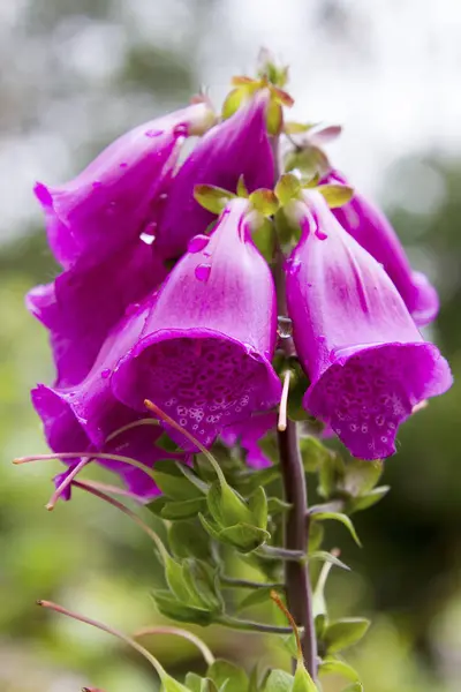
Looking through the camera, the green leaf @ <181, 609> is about 21.7cm away.
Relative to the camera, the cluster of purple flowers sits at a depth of 20.8cm.
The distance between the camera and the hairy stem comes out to 22.5cm.
